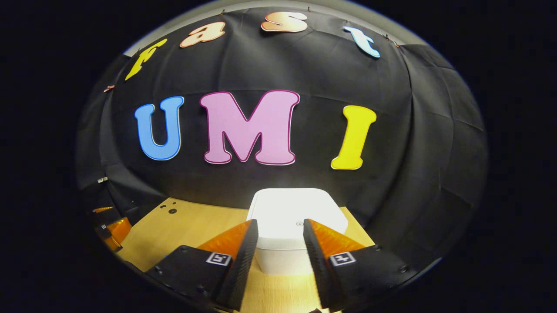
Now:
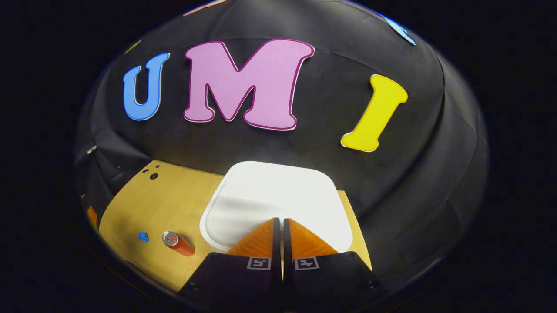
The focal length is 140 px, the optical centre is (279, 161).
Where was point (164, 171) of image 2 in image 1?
[182, 207]
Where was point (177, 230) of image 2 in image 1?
hidden
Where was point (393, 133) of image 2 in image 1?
[373, 147]
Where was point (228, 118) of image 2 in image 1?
[242, 159]
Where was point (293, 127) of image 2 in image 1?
[293, 161]
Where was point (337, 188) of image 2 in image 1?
[339, 206]
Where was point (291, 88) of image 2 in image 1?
[287, 130]
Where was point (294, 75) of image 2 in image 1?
[288, 121]
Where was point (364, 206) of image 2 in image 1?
[366, 216]
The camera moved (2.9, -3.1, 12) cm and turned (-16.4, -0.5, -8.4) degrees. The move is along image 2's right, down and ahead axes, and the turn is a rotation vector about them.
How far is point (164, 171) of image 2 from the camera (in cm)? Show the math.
Match in image 1: (182, 207)
Lens distortion: too large to triangulate
Depth by eye ~ 55.4 cm
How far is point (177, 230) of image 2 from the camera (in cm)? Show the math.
Match in image 1: hidden, so can't triangulate
Depth by eye ~ 32.7 cm
